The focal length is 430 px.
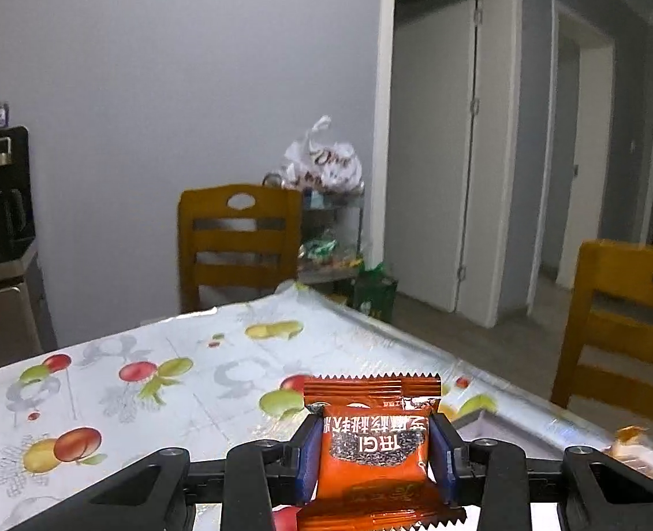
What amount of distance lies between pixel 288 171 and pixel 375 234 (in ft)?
1.904

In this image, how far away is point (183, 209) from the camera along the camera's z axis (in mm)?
1407

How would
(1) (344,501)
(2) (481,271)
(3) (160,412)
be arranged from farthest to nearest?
(2) (481,271), (3) (160,412), (1) (344,501)

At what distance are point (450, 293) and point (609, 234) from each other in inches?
65.18

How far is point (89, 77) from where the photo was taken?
1.148m

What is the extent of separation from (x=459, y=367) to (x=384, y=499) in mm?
396

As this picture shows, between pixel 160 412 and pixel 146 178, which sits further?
pixel 146 178

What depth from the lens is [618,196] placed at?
3000 mm

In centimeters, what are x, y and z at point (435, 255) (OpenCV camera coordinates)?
(69.7, -7.0, 273.9)

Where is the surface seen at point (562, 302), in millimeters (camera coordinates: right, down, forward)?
(1723, 239, 2839)

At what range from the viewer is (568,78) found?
2708 mm

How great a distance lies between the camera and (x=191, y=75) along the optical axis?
132.0cm

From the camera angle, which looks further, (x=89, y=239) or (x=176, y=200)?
(x=176, y=200)

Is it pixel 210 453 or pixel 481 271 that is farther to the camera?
pixel 481 271

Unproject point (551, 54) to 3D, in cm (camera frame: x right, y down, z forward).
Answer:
(132.4, -136.3, 218.8)

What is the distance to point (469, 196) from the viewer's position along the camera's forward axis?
247.2cm

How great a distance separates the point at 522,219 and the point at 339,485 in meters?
2.602

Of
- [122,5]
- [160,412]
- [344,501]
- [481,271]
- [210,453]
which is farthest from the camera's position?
[481,271]

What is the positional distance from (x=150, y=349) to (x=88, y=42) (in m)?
1.127

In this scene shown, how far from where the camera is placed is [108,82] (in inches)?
46.70

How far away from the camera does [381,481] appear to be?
0.404 feet

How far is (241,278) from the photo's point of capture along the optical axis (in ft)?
4.739

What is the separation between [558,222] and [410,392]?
3331 mm
